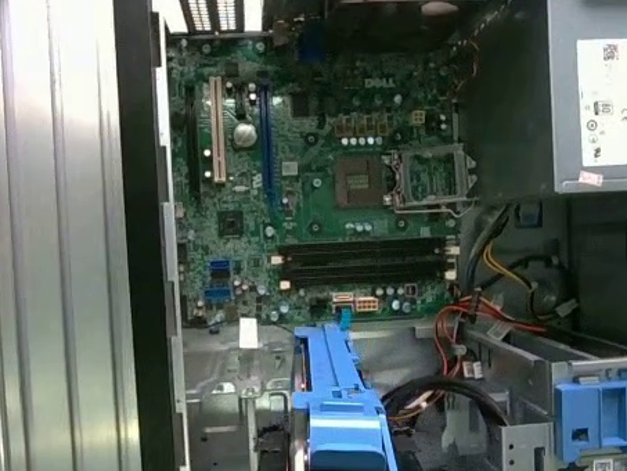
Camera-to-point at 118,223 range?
Approximately 46.3 centimeters.
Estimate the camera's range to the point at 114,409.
Approximately 46.1 centimeters.
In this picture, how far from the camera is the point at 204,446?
Approximately 46.5 centimeters.
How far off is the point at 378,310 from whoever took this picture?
Approximately 47.1 centimeters.
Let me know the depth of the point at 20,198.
Approximately 45.3 centimeters.
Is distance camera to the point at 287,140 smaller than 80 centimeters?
Yes.
